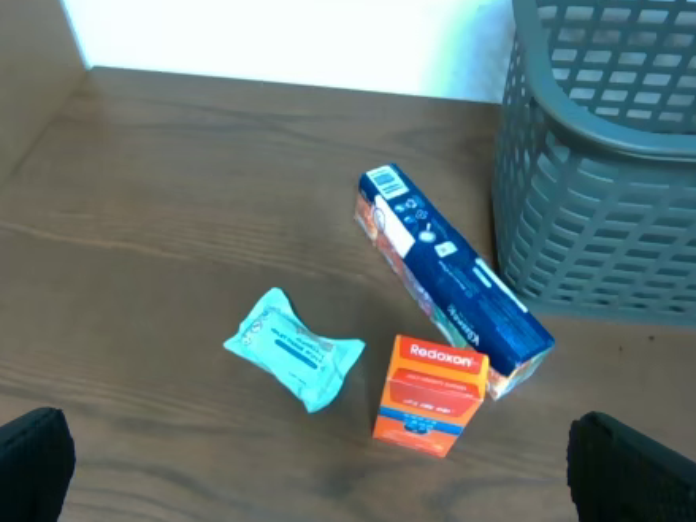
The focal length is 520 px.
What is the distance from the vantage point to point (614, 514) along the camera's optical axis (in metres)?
0.09

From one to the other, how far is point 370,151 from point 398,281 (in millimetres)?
215

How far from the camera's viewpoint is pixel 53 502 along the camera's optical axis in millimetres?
88

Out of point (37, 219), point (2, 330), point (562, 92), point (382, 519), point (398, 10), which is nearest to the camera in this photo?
point (562, 92)

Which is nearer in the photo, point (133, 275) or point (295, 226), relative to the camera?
point (133, 275)

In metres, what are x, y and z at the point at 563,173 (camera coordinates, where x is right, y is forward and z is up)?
(0.157, 0.386, 0.064)

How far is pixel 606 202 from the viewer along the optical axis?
1.278ft

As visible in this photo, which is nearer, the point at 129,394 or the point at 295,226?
the point at 129,394

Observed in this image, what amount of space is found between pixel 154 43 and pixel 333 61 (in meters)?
0.28

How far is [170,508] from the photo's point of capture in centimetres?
44.3

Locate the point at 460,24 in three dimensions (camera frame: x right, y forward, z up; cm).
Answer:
(14.9, 69.0, 31.5)

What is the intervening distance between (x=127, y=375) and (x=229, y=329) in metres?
0.11

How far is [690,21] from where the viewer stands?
528mm

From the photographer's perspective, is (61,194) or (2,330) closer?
(2,330)

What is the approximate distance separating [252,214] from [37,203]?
0.28 metres

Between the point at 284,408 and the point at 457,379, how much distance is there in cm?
19.9

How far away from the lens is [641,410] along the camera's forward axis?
1.676ft

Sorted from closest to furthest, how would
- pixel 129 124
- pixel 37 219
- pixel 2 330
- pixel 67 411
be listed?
pixel 67 411 → pixel 2 330 → pixel 37 219 → pixel 129 124

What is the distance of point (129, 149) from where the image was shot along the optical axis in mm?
703

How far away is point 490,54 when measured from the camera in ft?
2.37

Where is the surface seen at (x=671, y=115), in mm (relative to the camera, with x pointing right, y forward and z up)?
(371, 608, 168)

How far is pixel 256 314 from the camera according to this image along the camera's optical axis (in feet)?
1.72

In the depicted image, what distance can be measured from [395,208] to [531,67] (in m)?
0.22
